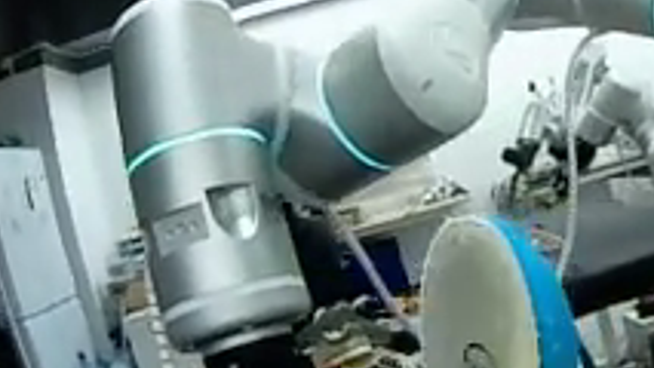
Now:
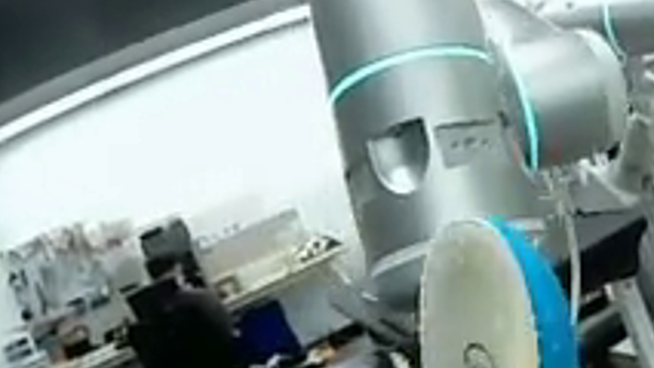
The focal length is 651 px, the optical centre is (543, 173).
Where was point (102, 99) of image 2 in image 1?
[251, 22]
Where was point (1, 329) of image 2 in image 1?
[118, 225]
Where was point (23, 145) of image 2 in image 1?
hidden
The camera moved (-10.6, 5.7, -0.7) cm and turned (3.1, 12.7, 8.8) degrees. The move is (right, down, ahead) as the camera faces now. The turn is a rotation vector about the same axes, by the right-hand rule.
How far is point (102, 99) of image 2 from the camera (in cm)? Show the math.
In image 1: (251, 22)
Lens distortion: too large to triangulate
Depth ~ 409.0 cm
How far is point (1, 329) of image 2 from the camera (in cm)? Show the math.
In image 1: (118, 225)
Lens distortion: too large to triangulate
Depth ~ 351.3 cm
